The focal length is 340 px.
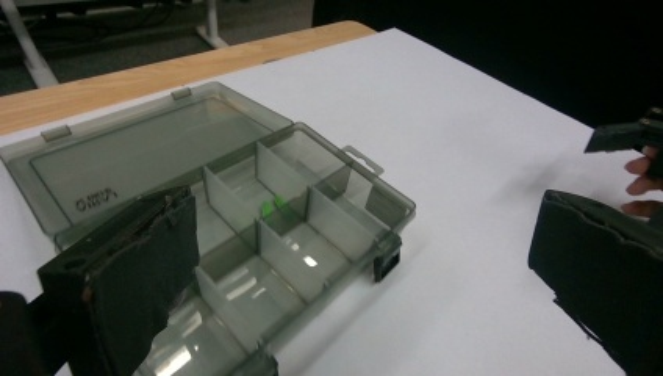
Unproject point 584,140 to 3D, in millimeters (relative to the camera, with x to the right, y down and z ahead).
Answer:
(330, -63, 439)

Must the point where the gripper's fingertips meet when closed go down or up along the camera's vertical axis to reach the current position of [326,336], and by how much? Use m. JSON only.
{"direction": "down", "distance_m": 0.087}

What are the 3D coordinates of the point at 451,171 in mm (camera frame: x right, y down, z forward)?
(125, -18, 353)

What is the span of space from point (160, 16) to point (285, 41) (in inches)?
66.30

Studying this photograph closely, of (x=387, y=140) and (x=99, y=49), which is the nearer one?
(x=387, y=140)

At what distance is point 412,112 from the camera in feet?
1.38

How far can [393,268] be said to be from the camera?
0.25 meters

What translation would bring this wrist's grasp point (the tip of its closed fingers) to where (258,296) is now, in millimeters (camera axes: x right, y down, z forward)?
(-58, 65, 114)

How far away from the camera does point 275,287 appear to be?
234 mm

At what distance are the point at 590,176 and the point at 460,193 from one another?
18.1 cm

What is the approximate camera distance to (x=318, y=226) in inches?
10.52

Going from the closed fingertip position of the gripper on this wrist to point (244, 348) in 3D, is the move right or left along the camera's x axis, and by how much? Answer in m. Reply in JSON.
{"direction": "left", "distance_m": 0.060}

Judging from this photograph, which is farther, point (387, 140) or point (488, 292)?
point (387, 140)

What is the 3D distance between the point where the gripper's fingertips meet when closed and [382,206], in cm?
16.6

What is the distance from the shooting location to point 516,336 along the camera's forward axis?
9.42 inches

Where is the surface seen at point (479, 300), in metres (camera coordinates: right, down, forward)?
(0.111, 0.084, 0.254)

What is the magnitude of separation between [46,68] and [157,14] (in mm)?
721

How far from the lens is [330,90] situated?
1.396 ft

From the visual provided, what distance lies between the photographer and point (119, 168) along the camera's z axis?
0.27 m

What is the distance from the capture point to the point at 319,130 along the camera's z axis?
1.199ft

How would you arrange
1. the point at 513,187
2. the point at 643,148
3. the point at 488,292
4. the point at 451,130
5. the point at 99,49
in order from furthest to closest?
the point at 99,49, the point at 451,130, the point at 513,187, the point at 643,148, the point at 488,292

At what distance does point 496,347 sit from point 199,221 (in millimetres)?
232

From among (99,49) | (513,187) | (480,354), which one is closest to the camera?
(480,354)

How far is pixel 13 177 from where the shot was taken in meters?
0.25

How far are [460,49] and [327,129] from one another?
0.72m

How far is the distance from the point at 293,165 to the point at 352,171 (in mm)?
66

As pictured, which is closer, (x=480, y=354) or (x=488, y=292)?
(x=480, y=354)
